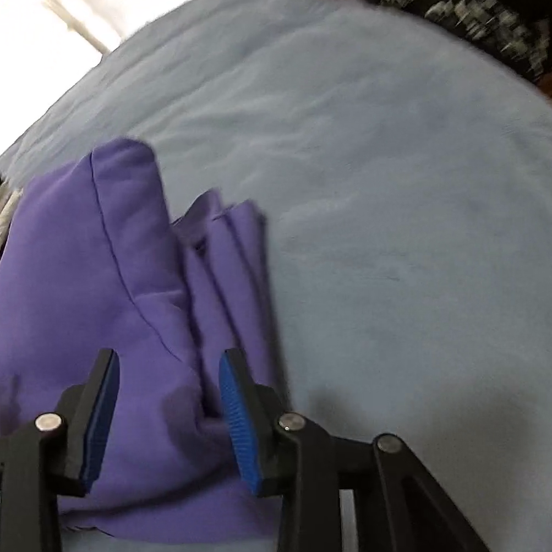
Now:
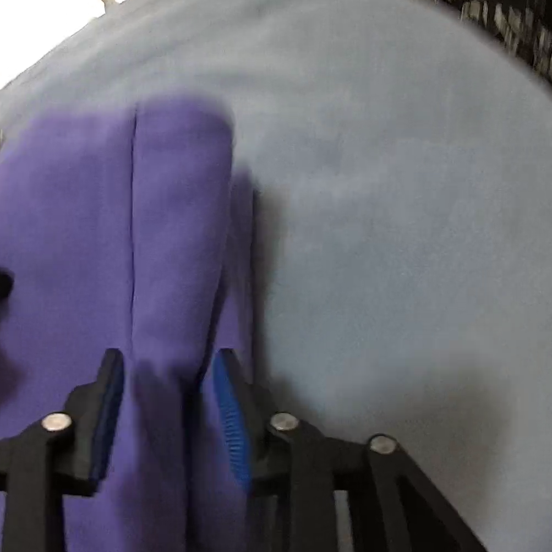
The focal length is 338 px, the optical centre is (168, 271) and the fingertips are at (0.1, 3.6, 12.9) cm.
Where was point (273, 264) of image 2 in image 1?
[284, 284]
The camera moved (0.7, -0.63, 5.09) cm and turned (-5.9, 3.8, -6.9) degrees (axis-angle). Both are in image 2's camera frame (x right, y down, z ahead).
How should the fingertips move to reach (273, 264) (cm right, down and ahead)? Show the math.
Match in image 1: (284, 284)
Lens distortion: too large to triangulate
Estimated depth: about 19.0 cm
Right of the camera: about 6.1 cm
Down from the camera: about -0.4 cm
Offset = (right, down, depth) - fingertips = (6.1, -0.4, 19.0) - (0.1, 3.6, 12.9) = (6.0, -4.0, 6.1) cm
Between the fingers? no
